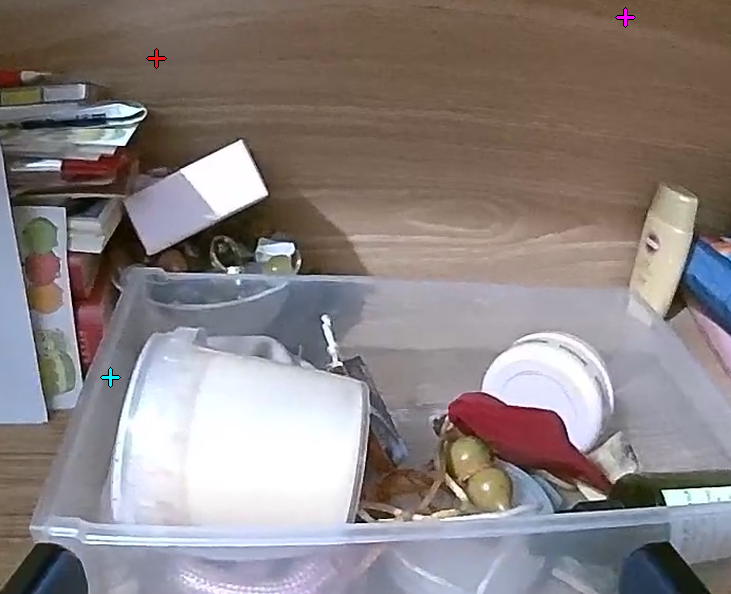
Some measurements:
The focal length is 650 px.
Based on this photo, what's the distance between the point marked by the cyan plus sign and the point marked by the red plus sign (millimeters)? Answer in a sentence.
The straight-line distance between the point marked by the cyan plus sign and the point marked by the red plus sign is 218 millimetres.
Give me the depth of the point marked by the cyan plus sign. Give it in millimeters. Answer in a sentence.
The point marked by the cyan plus sign appears at a camera distance of 224 millimetres.
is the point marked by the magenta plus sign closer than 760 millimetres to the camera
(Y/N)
Y
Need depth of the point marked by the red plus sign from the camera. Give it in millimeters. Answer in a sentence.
Judging by eye, the point marked by the red plus sign is 355 millimetres from the camera.
